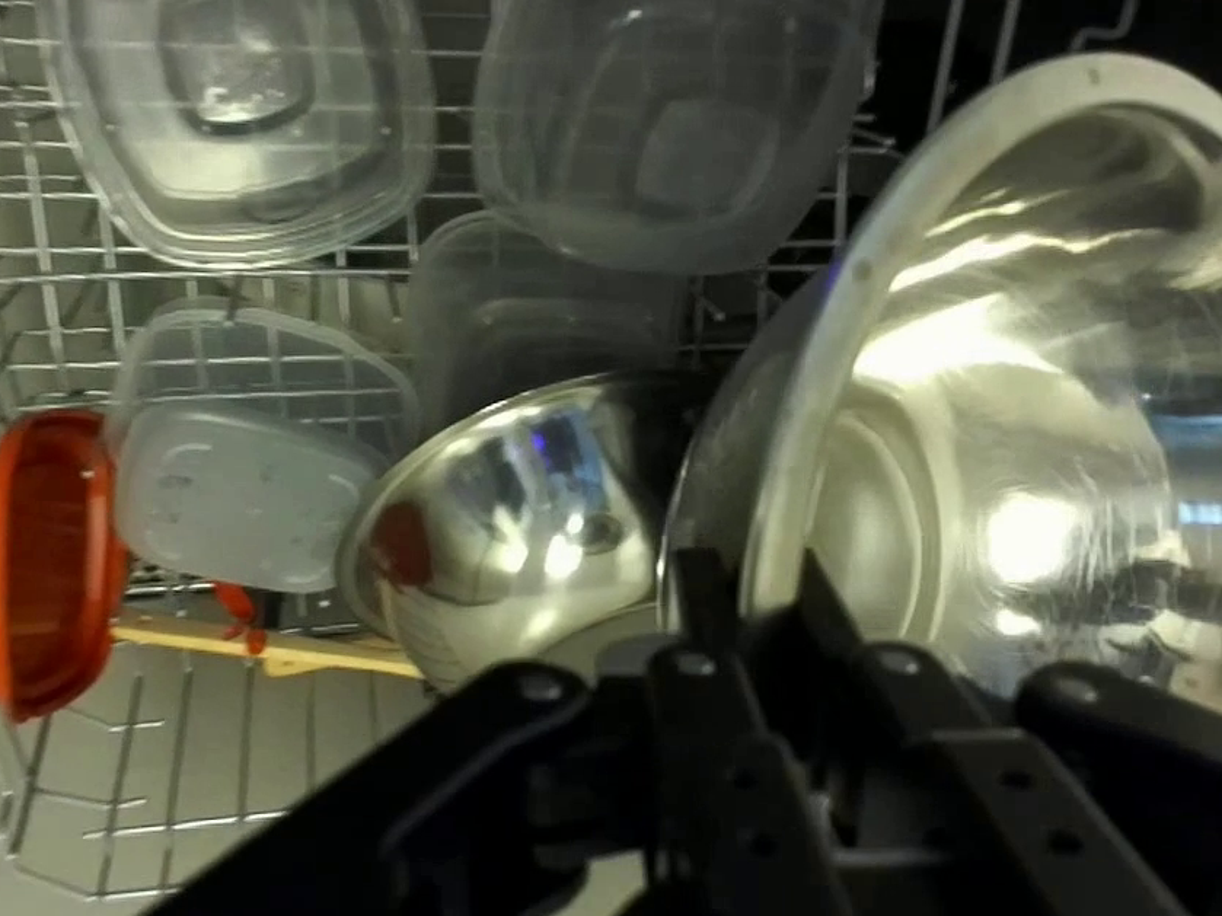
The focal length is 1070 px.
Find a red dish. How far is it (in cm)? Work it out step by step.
Pixel: (47, 562)
Edge pixels: (46, 714), (60, 410)
Span in pixels = √((60 − 46)² + (714 − 410)²) = 304 px
Real span ≈ 16.2 cm
Distance from the camera = focal length × real span ÷ span in pixels = 1070 × 16.2 ÷ 304 = 57.0 cm
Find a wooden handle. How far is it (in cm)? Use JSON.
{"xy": [258, 645], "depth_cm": 65.6}
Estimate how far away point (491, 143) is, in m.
0.49
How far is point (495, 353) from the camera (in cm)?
57.3
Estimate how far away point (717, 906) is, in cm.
8.1
